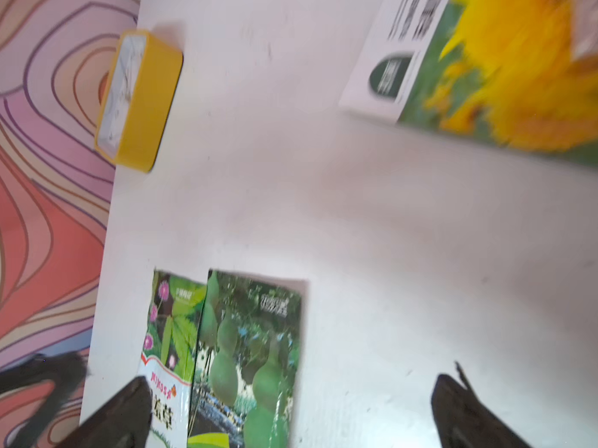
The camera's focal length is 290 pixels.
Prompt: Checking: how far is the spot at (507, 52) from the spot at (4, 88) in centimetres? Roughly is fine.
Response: 55 centimetres

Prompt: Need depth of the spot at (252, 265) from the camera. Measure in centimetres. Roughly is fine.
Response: 24 centimetres

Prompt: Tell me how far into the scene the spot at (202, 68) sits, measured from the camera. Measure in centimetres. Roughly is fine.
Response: 32 centimetres

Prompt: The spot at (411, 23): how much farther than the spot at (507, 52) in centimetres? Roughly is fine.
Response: 3 centimetres

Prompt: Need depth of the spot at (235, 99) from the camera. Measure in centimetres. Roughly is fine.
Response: 28 centimetres

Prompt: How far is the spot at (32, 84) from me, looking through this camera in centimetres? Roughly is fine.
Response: 39 centimetres

